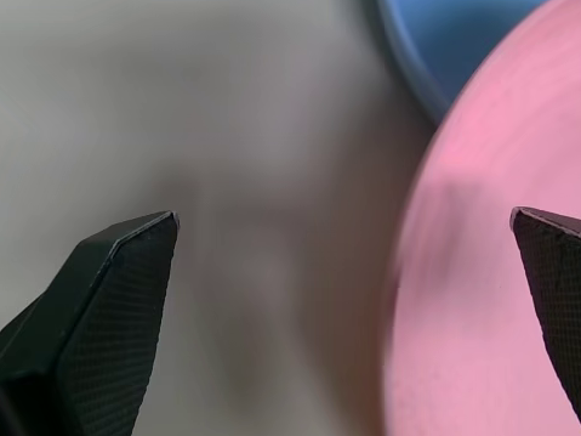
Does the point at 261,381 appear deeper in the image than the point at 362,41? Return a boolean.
false

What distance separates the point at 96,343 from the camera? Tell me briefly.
Roughly 2.6 in.

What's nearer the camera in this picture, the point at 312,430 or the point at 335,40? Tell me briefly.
The point at 312,430 is closer to the camera.

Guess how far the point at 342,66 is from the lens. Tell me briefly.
Its depth is about 6.3 in.

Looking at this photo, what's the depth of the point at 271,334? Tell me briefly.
5.2 in.

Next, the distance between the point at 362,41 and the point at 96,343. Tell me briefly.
About 5.4 in, straight-line.

